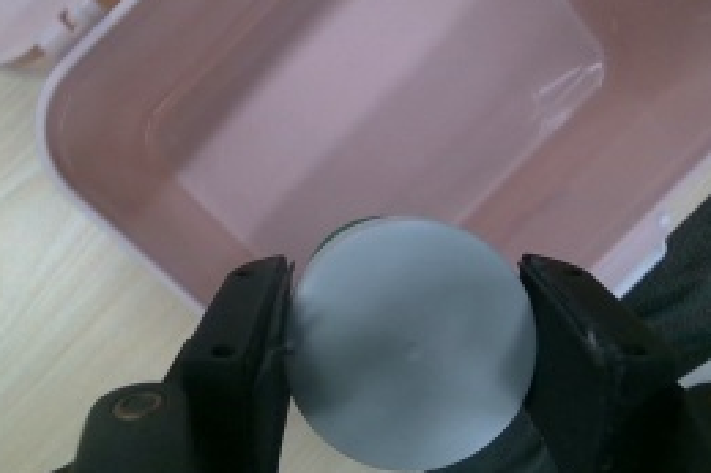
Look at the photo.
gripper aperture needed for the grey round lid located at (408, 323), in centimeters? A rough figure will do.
4
